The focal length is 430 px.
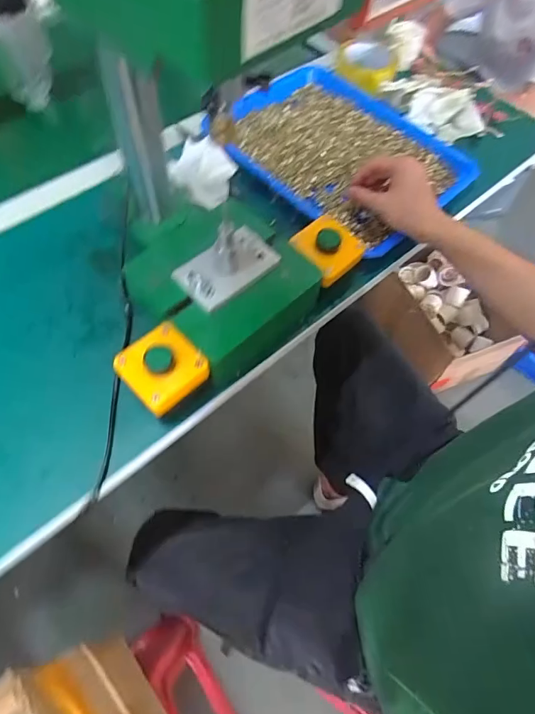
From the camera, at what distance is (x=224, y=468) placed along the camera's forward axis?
3.552ft

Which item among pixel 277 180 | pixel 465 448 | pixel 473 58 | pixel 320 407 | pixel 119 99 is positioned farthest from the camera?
pixel 473 58

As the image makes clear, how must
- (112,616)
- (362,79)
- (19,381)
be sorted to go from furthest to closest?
(112,616) → (362,79) → (19,381)

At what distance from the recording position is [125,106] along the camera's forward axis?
0.37 metres

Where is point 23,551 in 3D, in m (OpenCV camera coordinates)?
(-0.221, 0.177, 0.389)

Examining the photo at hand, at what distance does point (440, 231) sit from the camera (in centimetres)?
47.5

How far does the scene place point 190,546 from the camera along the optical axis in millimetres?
555

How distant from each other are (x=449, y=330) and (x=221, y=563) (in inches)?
36.21

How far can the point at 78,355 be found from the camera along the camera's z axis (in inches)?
20.13

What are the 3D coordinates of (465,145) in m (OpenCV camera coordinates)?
(0.286, -0.304, 0.617)

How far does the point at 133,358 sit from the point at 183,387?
54 millimetres

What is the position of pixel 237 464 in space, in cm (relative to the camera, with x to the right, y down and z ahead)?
(-7.7, 27.3, 108.8)

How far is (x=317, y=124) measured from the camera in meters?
0.63

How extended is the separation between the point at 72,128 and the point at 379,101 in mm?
629

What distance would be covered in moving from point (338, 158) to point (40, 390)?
498 mm

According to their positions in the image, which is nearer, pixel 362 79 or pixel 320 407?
pixel 362 79

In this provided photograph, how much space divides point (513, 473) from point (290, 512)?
85.0 centimetres

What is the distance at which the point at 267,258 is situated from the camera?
1.499 feet

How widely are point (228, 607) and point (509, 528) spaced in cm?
39.8

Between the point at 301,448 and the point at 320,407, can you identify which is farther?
the point at 301,448

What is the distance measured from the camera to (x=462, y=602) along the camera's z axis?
0.29 meters

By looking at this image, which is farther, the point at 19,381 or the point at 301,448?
the point at 301,448

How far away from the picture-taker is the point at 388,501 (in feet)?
1.66
